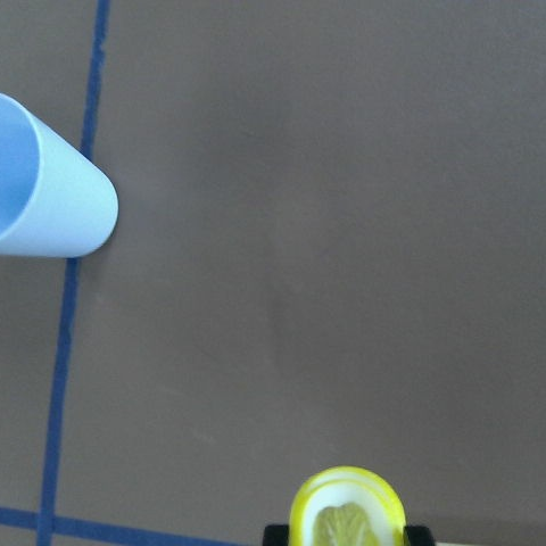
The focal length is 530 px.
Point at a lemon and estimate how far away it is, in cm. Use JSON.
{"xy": [345, 505], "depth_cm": 15.8}
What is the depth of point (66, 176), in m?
0.263
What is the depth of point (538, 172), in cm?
27.3
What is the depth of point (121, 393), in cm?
30.6
